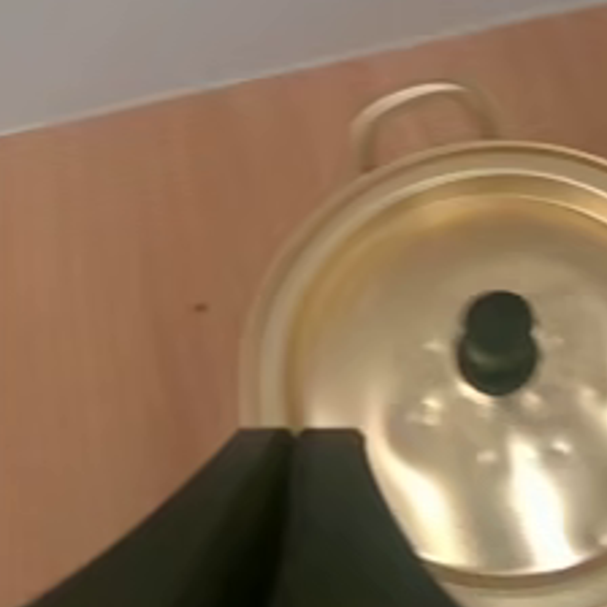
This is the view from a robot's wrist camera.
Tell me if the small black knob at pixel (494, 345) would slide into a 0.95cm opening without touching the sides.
no
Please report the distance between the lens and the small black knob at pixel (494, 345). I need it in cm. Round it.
Looks like 32cm.
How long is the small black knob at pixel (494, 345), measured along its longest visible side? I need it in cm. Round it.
close to 3cm
